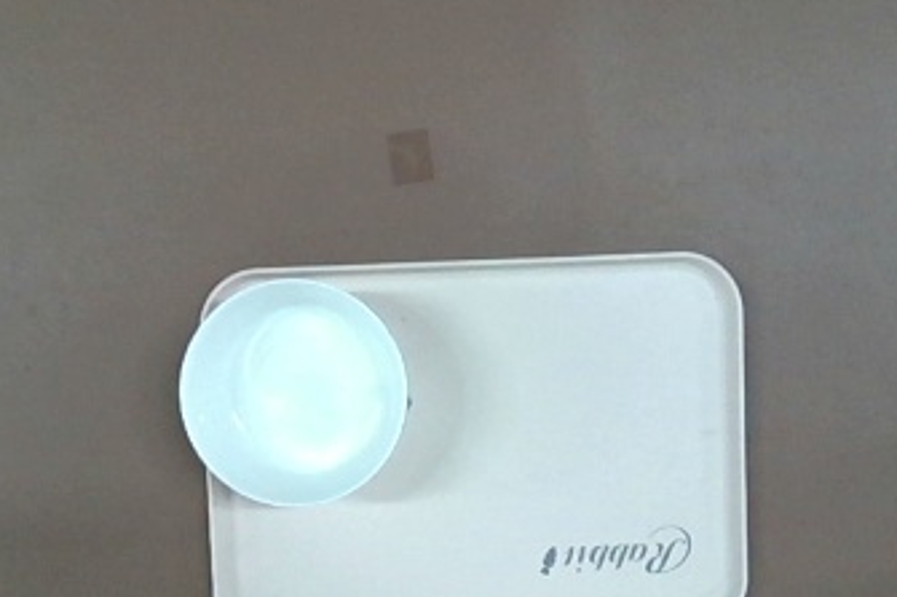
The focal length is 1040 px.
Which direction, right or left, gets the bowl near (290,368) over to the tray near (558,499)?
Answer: right
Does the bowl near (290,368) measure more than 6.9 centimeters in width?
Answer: yes
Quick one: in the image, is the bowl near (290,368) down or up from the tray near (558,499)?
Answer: up
